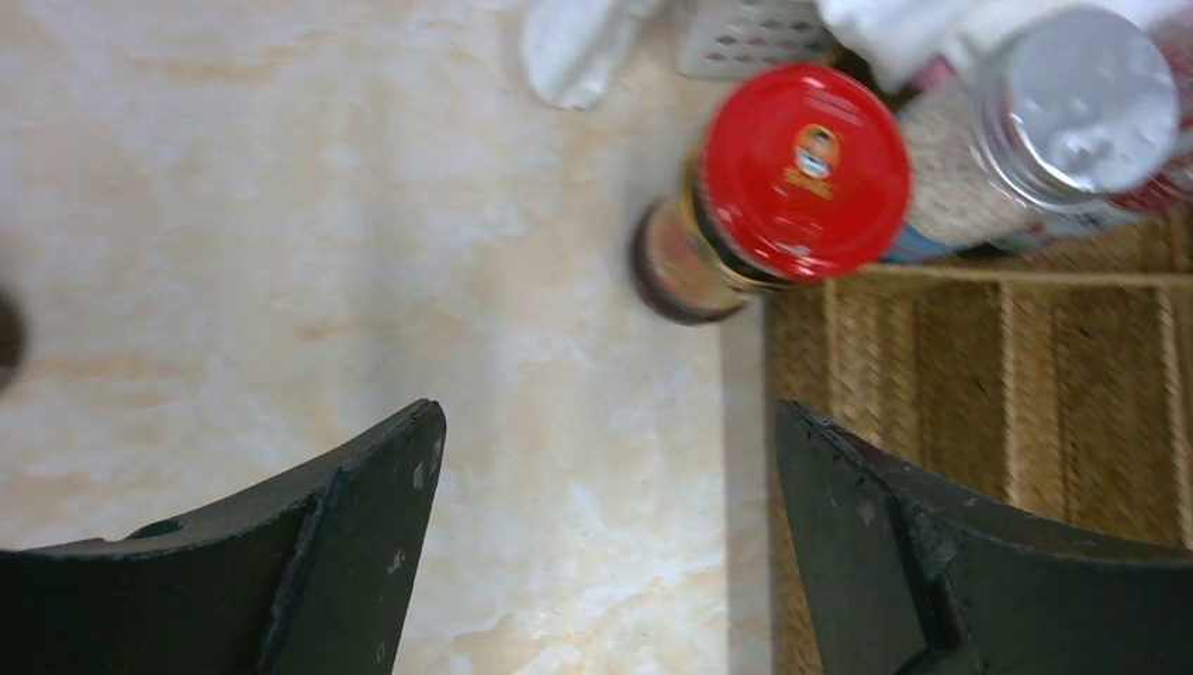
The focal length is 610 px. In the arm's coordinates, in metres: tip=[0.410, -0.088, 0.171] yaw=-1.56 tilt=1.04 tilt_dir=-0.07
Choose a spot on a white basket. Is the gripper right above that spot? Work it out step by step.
White basket: at (739, 35)
Where the gripper would land: (561, 428)
Gap right in the image: about 0.076 m
Gap up in the image: about 0.179 m
Image right, in the arm's axes = (cos(yaw), sin(yaw)) = (cos(-1.56), sin(-1.56)) = (0.011, -1.000)
Image up, in the arm's axes = (-sin(yaw), cos(yaw)) = (1.000, 0.011)
Move = gap right * image right + gap up * image up = 0.076 * (0.011, -1.000) + 0.179 * (1.000, 0.011) = (0.180, -0.074) m
New position = tip + move = (0.410, -0.088) + (0.180, -0.074) = (0.590, -0.162) m
Length of the move = sqrt(0.180^2 + (-0.074)^2) = 0.195 m
Lined up (within 0.02 m)? 0.195 >= 0.02, so no
